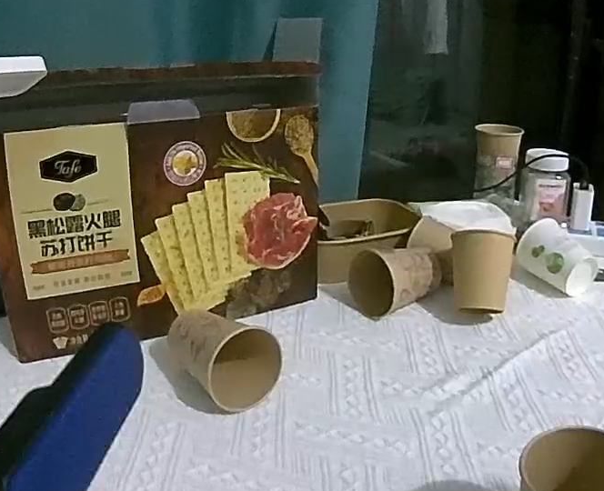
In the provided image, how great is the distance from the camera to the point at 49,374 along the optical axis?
479 mm

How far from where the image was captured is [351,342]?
0.550m

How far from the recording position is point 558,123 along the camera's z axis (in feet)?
4.030

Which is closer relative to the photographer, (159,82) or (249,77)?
(159,82)

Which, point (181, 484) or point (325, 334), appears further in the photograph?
point (325, 334)

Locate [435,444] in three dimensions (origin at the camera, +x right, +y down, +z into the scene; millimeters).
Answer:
(99, 157, 409)

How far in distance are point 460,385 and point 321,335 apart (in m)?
0.151

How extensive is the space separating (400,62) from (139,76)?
120.2 centimetres

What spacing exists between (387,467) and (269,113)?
0.336 m

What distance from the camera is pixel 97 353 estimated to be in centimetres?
10.3

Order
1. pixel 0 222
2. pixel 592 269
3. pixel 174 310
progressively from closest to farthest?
pixel 0 222, pixel 174 310, pixel 592 269

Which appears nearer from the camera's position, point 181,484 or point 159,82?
point 181,484

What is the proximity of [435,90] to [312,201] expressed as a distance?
3.569ft

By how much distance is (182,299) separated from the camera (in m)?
0.548

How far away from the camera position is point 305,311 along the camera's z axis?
1.993 feet

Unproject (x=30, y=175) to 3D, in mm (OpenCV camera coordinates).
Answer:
(-234, -52, 437)

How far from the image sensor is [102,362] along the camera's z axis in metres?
0.102

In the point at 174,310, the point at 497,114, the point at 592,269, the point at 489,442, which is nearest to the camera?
the point at 489,442

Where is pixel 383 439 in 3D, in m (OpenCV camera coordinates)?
(0.060, 0.154, 0.418)

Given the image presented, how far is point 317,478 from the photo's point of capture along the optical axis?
38.0 cm

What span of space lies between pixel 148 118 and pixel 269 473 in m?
0.306

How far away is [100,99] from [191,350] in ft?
0.728

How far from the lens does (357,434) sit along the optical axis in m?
0.425
